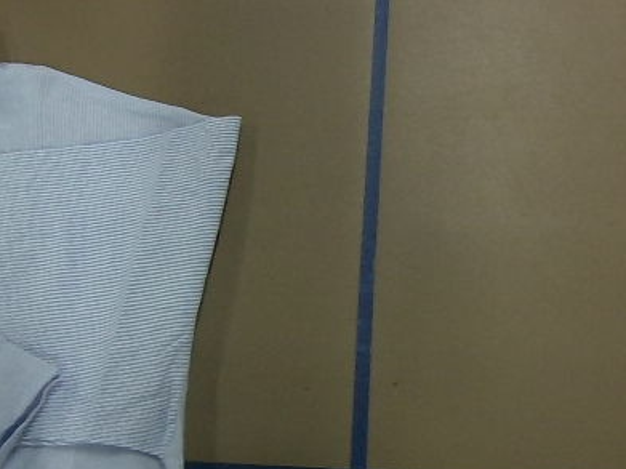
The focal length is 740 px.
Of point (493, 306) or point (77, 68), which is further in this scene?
point (77, 68)

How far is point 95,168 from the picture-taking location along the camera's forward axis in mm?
510

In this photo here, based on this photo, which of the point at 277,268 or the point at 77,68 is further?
the point at 77,68

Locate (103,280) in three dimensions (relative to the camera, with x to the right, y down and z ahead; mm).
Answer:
(-135, 30, 487)

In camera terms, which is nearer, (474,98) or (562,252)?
(562,252)

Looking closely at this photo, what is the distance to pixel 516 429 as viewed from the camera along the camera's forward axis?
43.7cm

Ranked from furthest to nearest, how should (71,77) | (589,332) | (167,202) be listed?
(71,77) > (167,202) > (589,332)

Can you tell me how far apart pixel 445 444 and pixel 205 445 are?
146mm

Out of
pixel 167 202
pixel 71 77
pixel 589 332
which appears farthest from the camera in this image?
pixel 71 77

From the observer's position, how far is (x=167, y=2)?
21.34 inches

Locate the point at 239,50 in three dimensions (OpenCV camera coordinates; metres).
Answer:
(-0.051, -0.129, 0.526)

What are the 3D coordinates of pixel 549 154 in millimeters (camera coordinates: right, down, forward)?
(157, -53, 482)

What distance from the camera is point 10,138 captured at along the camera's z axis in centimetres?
52.4

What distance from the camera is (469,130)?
0.492 meters

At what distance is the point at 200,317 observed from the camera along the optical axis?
47.7 centimetres

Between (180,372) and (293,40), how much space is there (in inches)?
9.44

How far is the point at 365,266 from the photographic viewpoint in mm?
475

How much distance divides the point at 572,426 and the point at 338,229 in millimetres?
189

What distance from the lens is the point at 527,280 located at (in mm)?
461

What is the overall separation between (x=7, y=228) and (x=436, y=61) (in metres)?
0.309

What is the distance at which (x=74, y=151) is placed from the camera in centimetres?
51.5

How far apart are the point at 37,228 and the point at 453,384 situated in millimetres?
290

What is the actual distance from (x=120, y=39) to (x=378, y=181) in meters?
0.212
